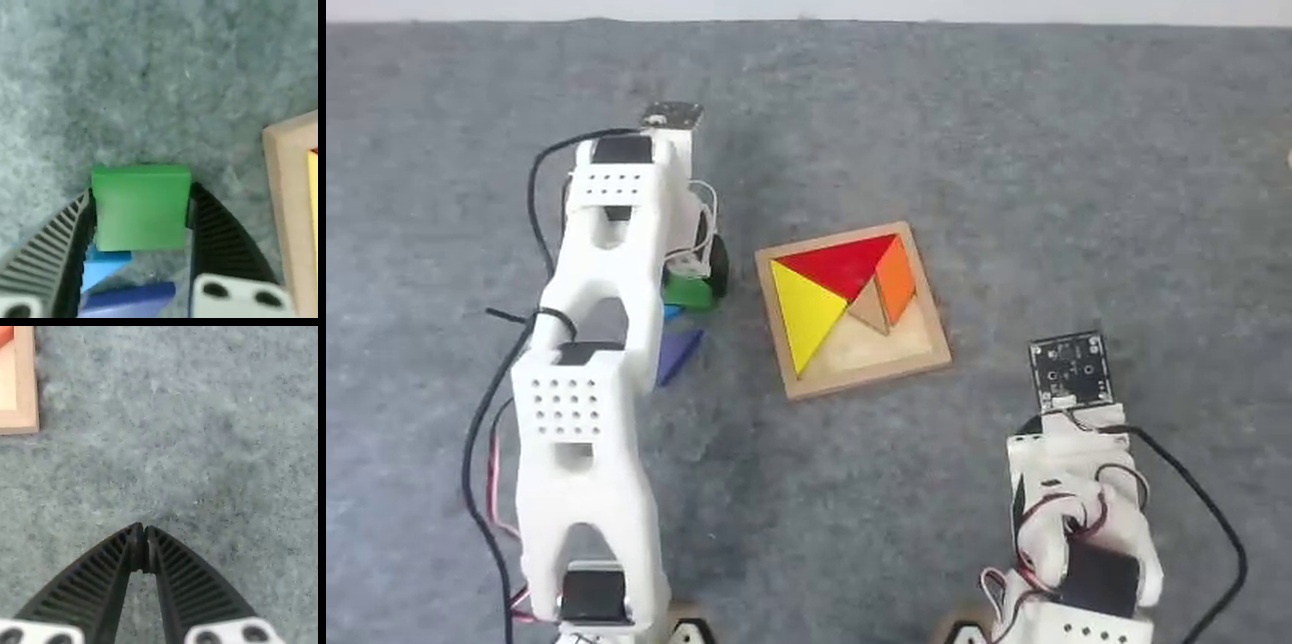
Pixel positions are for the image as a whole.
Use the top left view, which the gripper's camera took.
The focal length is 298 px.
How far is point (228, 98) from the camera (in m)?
0.107
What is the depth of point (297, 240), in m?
0.126
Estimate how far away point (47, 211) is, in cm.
12.2
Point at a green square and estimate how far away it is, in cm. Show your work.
Position in the image: (141, 209)
Opposite edges: (96, 209), (186, 206)
Span in pixels = √((186 - 96)² + (209 - 206)²) = 90 px
Real span ≈ 3.5 cm
Depth = focal length · real span / span in pixels = 298 · 3.5 / 90 = 11.6 cm
